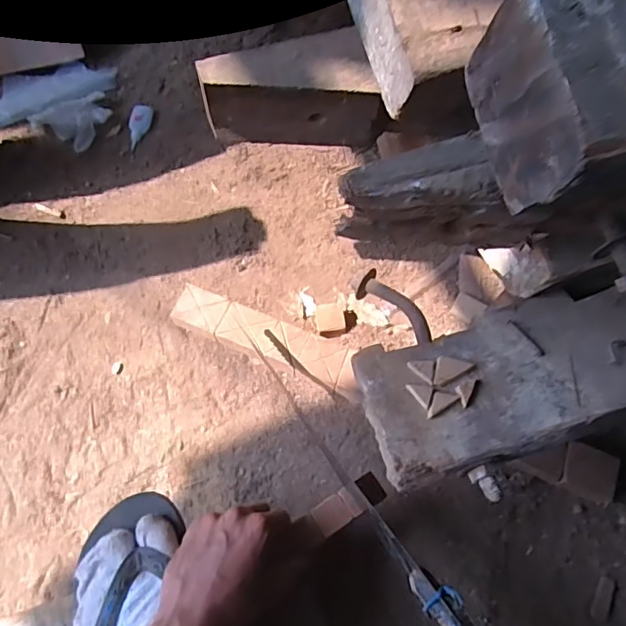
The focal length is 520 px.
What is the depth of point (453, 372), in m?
0.406
